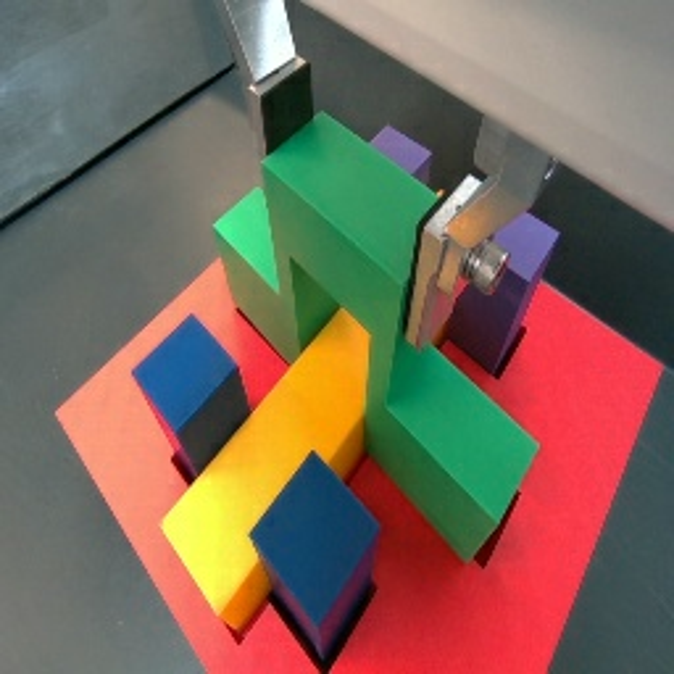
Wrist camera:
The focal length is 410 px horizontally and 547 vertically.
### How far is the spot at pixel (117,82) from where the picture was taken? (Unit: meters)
0.400 meters

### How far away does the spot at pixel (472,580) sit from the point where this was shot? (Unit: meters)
0.172 meters

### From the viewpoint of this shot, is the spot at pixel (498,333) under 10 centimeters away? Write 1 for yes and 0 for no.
0

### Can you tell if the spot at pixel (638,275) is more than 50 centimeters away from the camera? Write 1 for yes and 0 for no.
0

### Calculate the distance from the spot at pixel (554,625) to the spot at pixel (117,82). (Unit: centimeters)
47.0 centimeters

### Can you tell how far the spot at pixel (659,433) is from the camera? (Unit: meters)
0.258 meters

